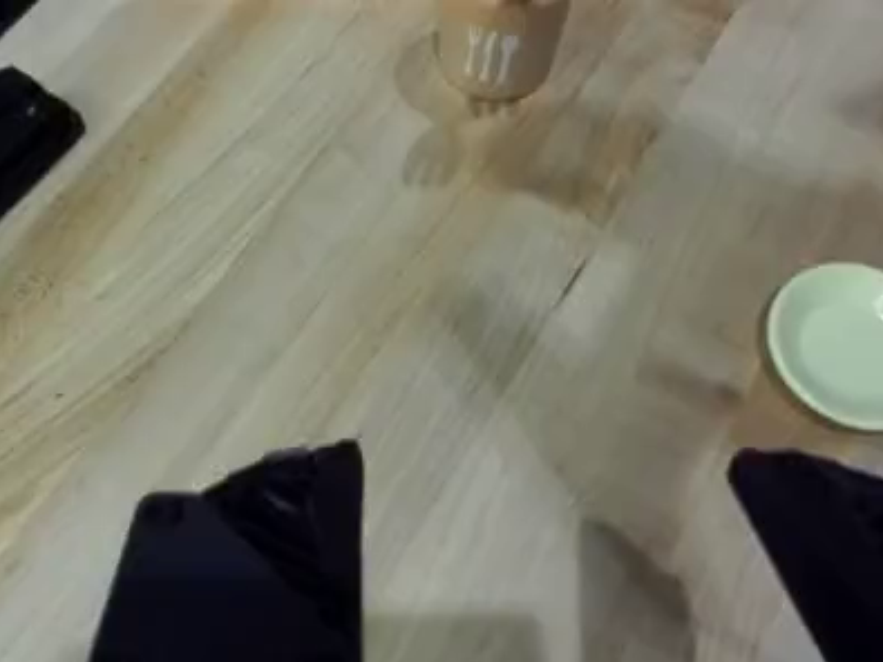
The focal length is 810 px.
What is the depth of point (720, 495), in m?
0.34
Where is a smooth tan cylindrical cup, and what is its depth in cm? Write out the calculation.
Pixel: (497, 34)
Endpoints: (439, 50), (555, 50)
Span in the image = 555 - 439 = 116 px
Real span ≈ 5.6 cm
Distance = focal length · real span / span in the image = 810 · 5.6 / 116 = 39.1 cm
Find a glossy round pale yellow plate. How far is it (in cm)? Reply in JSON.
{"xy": [859, 343], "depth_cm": 36.2}
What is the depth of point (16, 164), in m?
0.38
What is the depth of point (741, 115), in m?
0.41
